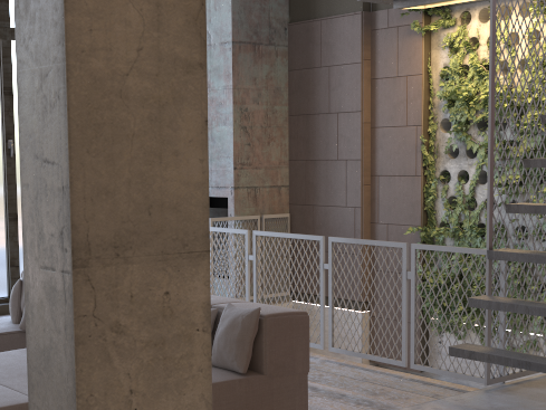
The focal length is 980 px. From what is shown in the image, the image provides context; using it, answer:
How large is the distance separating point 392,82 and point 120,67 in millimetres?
7306

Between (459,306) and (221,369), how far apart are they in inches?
180

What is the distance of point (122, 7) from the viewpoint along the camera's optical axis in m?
3.07

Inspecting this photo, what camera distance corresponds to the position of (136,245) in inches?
123

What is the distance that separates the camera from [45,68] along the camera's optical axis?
3.05m

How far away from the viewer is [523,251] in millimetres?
6239

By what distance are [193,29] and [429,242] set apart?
23.0 ft

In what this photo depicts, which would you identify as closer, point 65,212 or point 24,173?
point 65,212

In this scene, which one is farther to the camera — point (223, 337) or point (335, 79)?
point (335, 79)

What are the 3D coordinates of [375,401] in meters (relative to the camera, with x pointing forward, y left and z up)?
(6.56, -0.69, -1.33)

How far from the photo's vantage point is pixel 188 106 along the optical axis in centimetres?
324

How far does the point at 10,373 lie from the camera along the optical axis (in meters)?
5.45

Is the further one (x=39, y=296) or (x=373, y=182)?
(x=373, y=182)

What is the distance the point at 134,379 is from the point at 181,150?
30.0 inches

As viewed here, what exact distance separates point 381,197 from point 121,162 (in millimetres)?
7399

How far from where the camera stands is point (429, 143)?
32.6 ft

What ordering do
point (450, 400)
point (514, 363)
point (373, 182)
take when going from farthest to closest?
point (373, 182), point (450, 400), point (514, 363)

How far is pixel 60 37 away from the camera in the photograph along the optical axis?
9.73ft

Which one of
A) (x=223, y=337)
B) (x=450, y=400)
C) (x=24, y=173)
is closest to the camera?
(x=24, y=173)

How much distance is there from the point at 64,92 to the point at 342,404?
405 centimetres

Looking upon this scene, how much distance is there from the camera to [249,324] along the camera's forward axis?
526 cm

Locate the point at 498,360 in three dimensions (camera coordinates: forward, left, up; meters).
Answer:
(5.87, -1.36, -0.94)

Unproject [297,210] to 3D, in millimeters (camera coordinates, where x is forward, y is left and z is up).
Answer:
(11144, -278, -68)
